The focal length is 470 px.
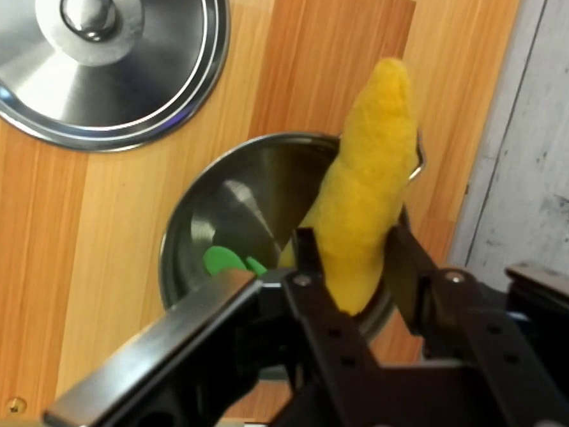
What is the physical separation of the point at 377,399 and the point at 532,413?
23 millimetres

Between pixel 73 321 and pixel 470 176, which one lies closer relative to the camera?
pixel 73 321

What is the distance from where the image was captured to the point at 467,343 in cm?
9.3

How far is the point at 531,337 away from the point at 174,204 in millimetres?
147

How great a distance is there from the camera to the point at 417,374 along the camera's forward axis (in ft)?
0.30

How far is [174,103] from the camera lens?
0.20 meters

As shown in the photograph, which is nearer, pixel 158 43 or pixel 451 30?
pixel 158 43

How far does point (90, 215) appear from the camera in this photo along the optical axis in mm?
199

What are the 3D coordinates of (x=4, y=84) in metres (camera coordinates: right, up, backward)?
(-0.107, 0.049, -0.177)

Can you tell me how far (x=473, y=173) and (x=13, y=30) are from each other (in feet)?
0.71

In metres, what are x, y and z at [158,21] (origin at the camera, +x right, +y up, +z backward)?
(-0.051, 0.077, -0.187)

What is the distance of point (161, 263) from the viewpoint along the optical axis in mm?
201

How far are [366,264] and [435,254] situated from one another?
11.4 cm

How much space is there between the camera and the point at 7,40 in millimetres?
174

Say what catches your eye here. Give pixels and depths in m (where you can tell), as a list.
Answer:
- carrot (371, 181)
- small metal pot (176, 232): 0.205 m

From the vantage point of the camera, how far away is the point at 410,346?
13.0 cm

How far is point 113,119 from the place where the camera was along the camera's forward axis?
0.19 meters
